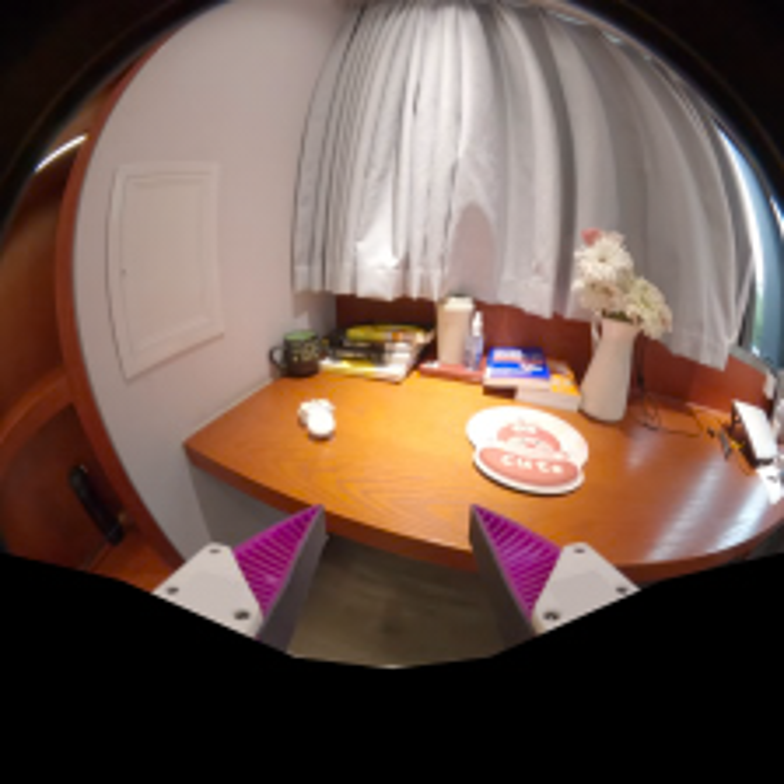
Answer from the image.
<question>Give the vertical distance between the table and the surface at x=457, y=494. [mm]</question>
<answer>Its height is 0 mm.</answer>
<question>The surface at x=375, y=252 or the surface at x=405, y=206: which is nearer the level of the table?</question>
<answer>The surface at x=375, y=252 is lower.</answer>
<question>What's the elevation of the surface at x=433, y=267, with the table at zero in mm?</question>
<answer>Its height is 259 mm.</answer>
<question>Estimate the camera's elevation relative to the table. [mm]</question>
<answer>The camera is at 294 mm.</answer>
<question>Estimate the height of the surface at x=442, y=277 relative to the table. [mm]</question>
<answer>Its height is 239 mm.</answer>
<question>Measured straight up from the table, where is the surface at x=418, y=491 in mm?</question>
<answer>Its height is 0 mm.</answer>
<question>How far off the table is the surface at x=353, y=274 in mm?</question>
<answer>Its height is 243 mm.</answer>
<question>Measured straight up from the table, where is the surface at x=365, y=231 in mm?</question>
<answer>Its height is 340 mm.</answer>
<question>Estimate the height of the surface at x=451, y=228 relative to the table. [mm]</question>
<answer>Its height is 350 mm.</answer>
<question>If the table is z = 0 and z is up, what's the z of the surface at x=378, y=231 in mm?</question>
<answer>It's 339 mm up.</answer>
